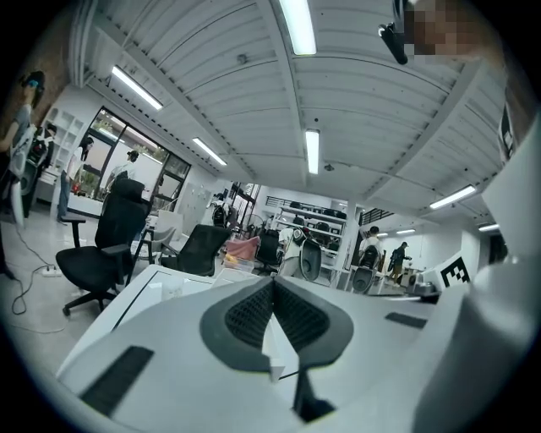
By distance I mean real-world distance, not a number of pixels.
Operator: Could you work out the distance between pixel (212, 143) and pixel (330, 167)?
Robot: 3.03m.
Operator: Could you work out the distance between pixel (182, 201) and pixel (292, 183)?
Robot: 3.60m.
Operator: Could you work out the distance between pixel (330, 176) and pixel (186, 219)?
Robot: 4.52m.
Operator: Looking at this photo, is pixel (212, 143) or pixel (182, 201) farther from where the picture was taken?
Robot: Pixel (182, 201).
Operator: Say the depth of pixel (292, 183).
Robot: 4.08m.
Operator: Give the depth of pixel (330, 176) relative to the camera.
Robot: 3.13m.
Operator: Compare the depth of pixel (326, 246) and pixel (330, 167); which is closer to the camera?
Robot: Pixel (330, 167).
